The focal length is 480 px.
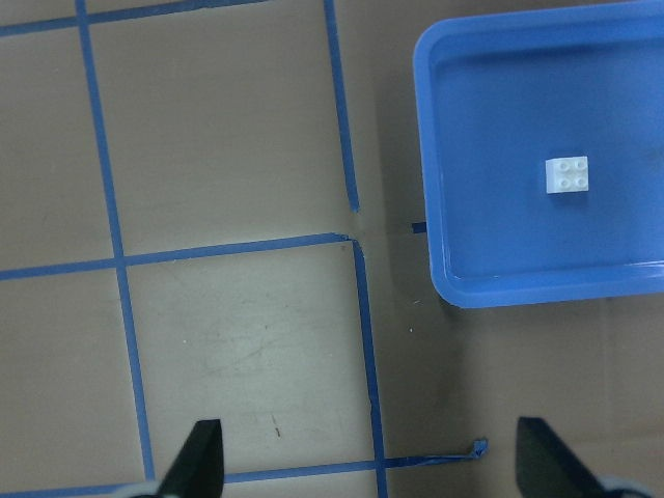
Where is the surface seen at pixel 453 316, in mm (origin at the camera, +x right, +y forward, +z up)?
(120, 486, -67)

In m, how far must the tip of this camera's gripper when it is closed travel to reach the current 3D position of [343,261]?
0.327

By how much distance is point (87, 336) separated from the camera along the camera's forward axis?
0.494 m

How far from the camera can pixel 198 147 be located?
478 mm

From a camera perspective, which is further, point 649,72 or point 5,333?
point 5,333

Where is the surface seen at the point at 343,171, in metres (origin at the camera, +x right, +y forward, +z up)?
(0.009, 0.477, 0.079)

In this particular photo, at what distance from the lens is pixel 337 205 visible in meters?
0.480

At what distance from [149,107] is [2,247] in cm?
20.9

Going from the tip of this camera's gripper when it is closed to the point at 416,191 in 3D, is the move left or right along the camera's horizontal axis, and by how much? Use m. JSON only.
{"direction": "right", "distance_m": 0.069}

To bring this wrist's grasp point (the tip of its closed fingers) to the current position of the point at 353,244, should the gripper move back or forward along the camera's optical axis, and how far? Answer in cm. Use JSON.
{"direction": "forward", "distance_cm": 32.3}

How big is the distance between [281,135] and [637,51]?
1.160 ft

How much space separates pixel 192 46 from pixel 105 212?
18.6 cm

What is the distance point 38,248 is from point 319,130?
1.011 feet

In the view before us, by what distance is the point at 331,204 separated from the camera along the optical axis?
0.480m

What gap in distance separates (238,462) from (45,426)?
0.206 m

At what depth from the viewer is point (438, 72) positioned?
46.7cm

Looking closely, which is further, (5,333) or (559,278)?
(5,333)

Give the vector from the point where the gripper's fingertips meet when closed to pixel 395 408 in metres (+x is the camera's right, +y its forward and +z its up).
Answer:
(0.050, 0.334, -0.104)

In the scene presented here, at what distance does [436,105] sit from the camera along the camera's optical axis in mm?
469

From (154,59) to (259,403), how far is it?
14.16 inches

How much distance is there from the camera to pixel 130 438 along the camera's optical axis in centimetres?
50.2

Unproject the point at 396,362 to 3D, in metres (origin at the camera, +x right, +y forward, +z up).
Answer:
(0.063, 0.491, -0.114)

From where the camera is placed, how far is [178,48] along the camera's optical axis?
1.543 feet

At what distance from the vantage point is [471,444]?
49.6 centimetres
